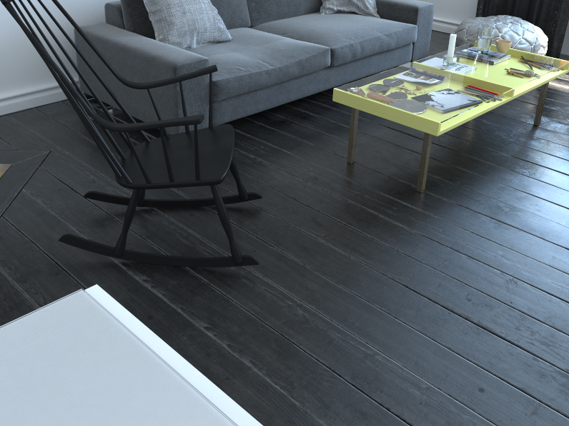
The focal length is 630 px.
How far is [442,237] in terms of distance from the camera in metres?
2.67

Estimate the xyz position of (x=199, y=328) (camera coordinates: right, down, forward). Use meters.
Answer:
(-0.29, 0.38, 2.13)

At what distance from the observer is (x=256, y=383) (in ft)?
6.34

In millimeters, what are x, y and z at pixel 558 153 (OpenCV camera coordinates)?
(1495, -330, 3455)

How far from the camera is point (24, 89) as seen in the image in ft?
12.3

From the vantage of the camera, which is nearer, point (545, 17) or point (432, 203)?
point (432, 203)

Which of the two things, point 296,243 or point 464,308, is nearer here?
point 464,308

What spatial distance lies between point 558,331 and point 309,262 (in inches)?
35.3

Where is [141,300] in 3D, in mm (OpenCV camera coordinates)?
(-503, 308, 2244)

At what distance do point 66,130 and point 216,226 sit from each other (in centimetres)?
136

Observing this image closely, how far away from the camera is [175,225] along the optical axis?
2679 millimetres

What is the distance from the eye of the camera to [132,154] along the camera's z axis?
2.52 meters

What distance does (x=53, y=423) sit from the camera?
9.43 metres

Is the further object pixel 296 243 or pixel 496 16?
pixel 496 16

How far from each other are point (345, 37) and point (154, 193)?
182cm

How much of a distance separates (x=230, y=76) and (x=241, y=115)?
27 cm

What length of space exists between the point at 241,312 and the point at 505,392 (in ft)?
2.85

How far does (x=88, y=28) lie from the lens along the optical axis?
3.62 metres

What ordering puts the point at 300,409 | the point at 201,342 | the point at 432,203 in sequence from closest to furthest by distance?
the point at 300,409
the point at 201,342
the point at 432,203

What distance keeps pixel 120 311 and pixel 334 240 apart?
1.63 m

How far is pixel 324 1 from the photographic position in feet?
15.1

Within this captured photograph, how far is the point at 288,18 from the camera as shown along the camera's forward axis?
4459 millimetres

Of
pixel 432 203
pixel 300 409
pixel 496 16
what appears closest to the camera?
pixel 300 409
